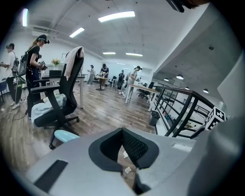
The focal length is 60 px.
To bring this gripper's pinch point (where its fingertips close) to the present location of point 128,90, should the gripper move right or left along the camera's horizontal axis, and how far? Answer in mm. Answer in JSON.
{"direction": "right", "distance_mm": 234}

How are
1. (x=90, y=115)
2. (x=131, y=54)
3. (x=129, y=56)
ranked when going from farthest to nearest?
(x=129, y=56) → (x=131, y=54) → (x=90, y=115)

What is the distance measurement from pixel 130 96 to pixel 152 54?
400.6 cm

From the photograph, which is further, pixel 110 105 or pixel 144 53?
pixel 144 53

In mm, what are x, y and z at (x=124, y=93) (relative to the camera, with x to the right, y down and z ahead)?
(156, -288, 3005)

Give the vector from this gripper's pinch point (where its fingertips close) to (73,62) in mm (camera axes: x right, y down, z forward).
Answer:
(-550, -453, 361)

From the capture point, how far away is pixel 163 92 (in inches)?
67.32

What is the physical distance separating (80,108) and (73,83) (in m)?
0.986

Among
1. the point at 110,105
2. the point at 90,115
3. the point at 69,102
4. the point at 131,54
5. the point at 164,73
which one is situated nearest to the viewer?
the point at 69,102

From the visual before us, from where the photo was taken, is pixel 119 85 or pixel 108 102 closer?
pixel 108 102

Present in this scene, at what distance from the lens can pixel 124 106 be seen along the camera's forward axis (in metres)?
1.963

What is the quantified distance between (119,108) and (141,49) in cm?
474.1

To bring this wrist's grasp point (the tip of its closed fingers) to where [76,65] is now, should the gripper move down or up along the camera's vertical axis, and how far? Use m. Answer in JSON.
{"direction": "up", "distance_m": 0.427}

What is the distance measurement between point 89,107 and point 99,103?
0.413 meters

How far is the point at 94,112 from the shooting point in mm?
1267

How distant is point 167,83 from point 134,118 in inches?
274.95

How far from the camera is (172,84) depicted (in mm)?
5423

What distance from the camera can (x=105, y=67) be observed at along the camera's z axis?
311.5cm

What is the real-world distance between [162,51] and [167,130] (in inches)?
185.27

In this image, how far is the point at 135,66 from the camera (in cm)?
464.3

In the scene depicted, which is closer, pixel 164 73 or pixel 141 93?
pixel 141 93

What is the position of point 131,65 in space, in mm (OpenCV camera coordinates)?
(854, -3019, 4761)

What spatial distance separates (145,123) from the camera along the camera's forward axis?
1283mm

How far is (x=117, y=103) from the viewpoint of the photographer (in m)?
2.010

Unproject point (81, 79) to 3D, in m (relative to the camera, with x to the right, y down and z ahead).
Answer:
(-0.842, -0.393, 1.029)

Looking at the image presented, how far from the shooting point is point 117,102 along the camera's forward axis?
2162mm

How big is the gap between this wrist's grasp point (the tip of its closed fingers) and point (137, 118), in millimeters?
1453
